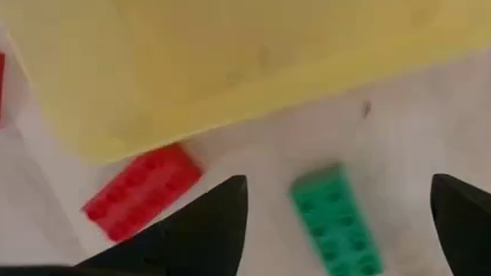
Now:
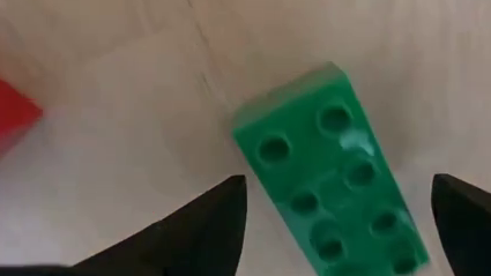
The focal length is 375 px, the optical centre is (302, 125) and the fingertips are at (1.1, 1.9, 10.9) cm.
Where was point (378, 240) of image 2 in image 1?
[355, 255]
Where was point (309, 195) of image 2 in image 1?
[320, 229]
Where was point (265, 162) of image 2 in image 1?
[303, 207]
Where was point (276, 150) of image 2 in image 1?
[308, 206]
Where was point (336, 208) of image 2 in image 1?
[333, 236]
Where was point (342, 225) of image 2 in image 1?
[336, 245]
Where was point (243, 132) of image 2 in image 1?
[295, 194]
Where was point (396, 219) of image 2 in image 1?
[366, 246]
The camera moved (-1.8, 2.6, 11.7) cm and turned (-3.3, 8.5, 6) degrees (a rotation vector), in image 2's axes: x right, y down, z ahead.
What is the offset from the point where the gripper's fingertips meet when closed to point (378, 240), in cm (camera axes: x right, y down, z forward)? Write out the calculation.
In image 1: (355, 255)
Lens distortion: small
Without the rotation = (355, 255) rotated by (3.3, -8.5, -6) degrees = (310, 227)
Shift in x = 310 − 378 = -68 px
Pixels from centre = 310 − 302 = 8 px
Depth = (focal length × move right − pixels from centre × move ahead) ÷ shift = (375 × (-1.8) − 8 × 11.7) ÷ (-68) = (-675 − 93.6) ÷ (-68) = -768.6 ÷ (-68) = 11.3 cm
Right of the camera = (x − centre x) × depth ÷ focal length = (378 − 302) × 11.3 ÷ 375 = 2.3 cm
Down from the camera = (y − centre y) × depth ÷ focal length = (240 − 125) × 11.3 ÷ 375 = 3.5 cm
Offset = (right, down, depth) − fingertips = (2.3, 3.5, 11.3) − (1.1, 1.9, 10.9) = (1.2, 1.6, 0.4) cm
If I closed now, would that point be between the fingertips? maybe
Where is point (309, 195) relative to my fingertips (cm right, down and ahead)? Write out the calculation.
In image 1: (320, 229)
Lens distortion: small
Without the rotation = (320, 229) rotated by (3.3, -8.5, -6) degrees = (274, 207)
Shift in x = 274 − 309 = -35 px
Pixels from centre = 274 − 302 = -28 px
Depth = (focal length × move right − pixels from centre × move ahead) ÷ shift = (375 × (-1.8) − (-28) × 11.7) ÷ (-35) = (-675 − (-327.6)) ÷ (-35) = -347.4 ÷ (-35) = 9.9 cm
Right of the camera = (x − centre x) × depth ÷ focal length = (309 − 302) × 9.9 ÷ 375 = 0.2 cm
Down from the camera = (y − centre y) × depth ÷ focal length = (195 − 125) × 9.9 ÷ 375 = 1.8 cm
Offset = (right, down, depth) − fingertips = (0.2, 1.8, 9.9) − (1.1, 1.9, 10.9) = (-0.9, -0.1, -1.0) cm
If I closed now, would that point be between the fingertips? yes
